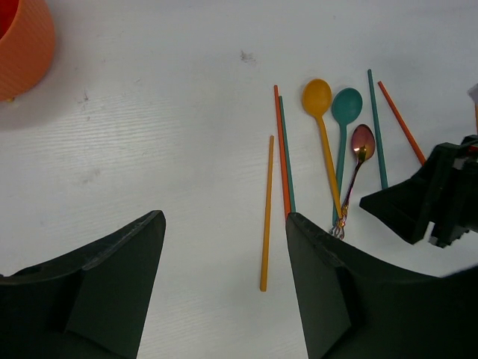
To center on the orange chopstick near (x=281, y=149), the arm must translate right.
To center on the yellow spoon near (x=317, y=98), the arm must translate right.
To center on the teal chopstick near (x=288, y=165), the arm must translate right.
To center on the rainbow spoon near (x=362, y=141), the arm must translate right.
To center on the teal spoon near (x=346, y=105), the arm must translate right.
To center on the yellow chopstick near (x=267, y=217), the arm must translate right.
